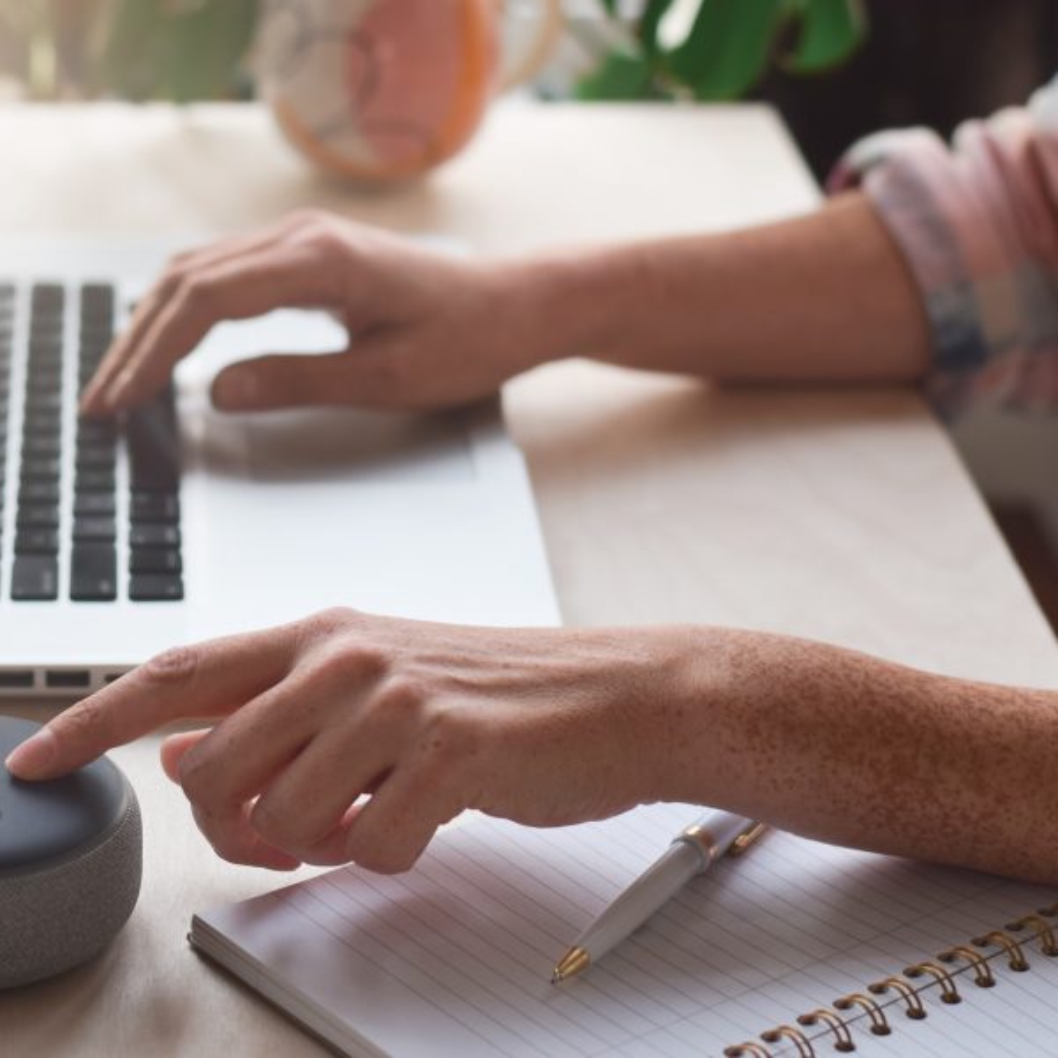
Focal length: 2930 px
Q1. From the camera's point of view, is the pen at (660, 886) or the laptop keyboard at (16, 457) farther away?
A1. the laptop keyboard

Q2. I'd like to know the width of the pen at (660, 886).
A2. approx. 10mm

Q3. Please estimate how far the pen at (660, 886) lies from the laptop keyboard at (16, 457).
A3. approx. 302mm

